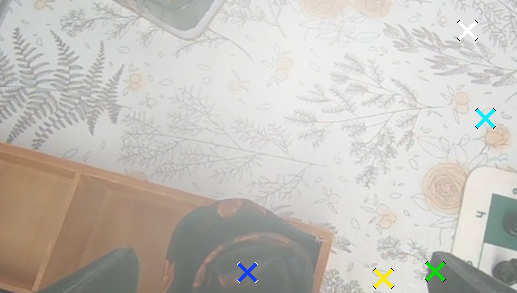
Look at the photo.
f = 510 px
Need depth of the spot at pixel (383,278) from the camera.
about 13.8 inches
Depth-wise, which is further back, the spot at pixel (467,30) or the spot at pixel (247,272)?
the spot at pixel (467,30)
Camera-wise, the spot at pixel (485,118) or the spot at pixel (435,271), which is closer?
the spot at pixel (435,271)
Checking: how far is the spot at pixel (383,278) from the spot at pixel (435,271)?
about 8.9 inches
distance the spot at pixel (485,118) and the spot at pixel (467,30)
about 2.9 inches
